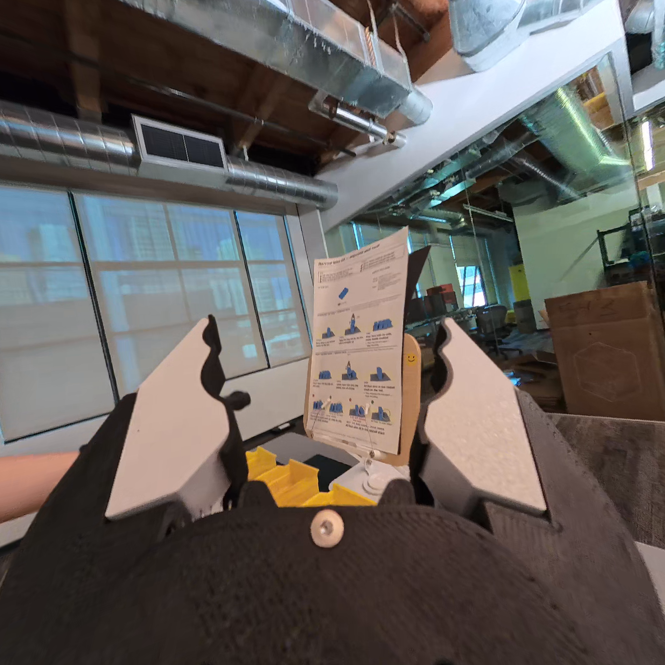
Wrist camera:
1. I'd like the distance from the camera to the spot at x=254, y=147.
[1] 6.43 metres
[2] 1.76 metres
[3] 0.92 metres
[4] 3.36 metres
[4]
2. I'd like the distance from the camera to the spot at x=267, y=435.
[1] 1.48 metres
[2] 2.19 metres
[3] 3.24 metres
[3]
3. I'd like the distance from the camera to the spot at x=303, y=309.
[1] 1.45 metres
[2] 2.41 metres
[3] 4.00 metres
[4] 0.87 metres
[3]
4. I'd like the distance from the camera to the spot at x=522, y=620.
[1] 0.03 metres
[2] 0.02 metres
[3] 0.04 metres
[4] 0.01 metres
[3]
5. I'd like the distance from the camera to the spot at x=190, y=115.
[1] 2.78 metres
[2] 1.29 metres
[1]
